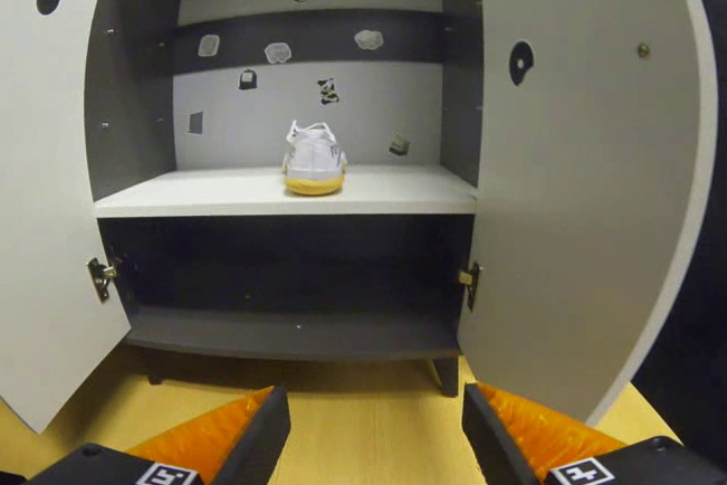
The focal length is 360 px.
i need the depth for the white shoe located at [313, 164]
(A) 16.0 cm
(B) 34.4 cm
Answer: B
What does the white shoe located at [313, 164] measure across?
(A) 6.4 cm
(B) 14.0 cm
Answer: A
